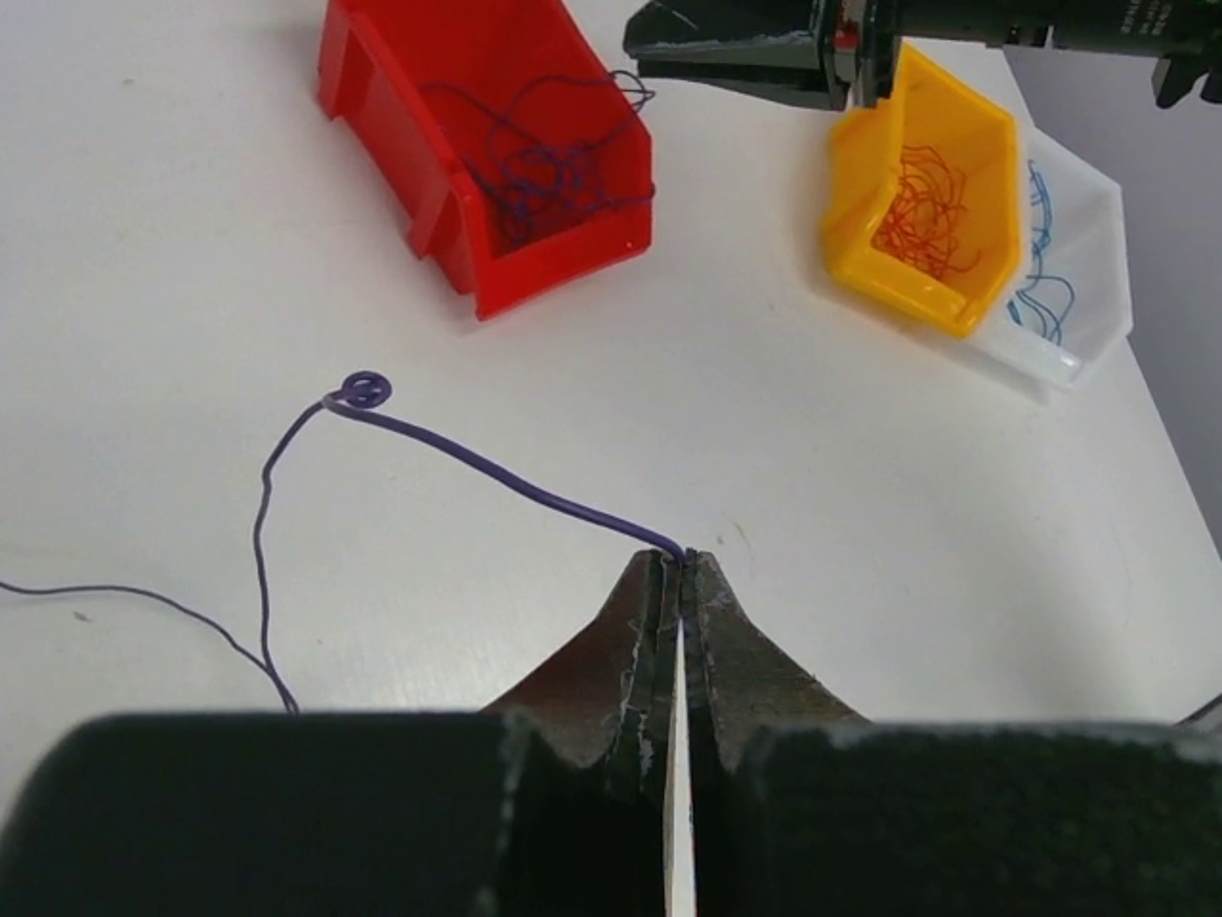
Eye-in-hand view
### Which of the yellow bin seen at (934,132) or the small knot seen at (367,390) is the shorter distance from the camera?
The small knot

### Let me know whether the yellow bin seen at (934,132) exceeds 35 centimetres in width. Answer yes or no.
No

